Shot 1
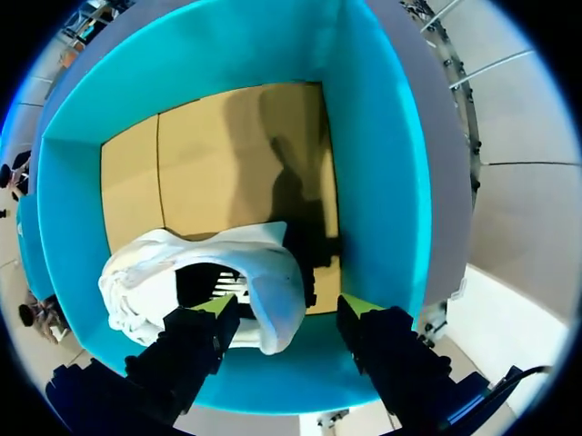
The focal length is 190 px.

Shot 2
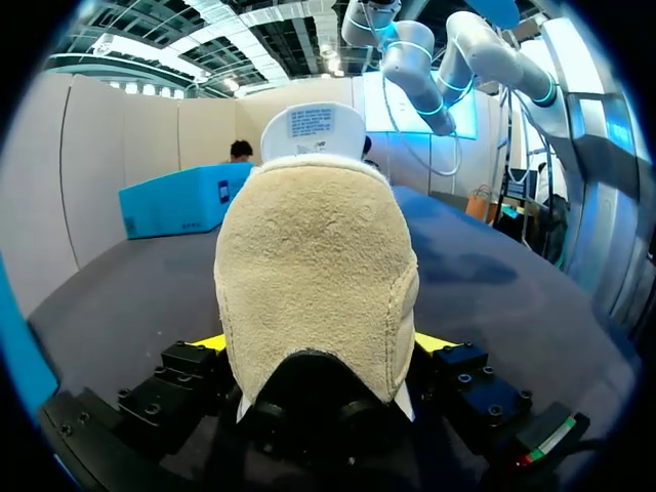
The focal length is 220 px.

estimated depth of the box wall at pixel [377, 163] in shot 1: 9.9cm
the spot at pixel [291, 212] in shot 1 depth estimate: 20.3cm
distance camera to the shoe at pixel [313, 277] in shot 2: 5.6cm
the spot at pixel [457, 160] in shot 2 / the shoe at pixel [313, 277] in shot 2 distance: 229.2cm
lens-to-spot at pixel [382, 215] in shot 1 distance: 10.2cm
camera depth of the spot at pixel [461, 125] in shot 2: 137.3cm
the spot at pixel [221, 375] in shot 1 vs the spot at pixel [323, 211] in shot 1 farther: The spot at pixel [323, 211] in shot 1
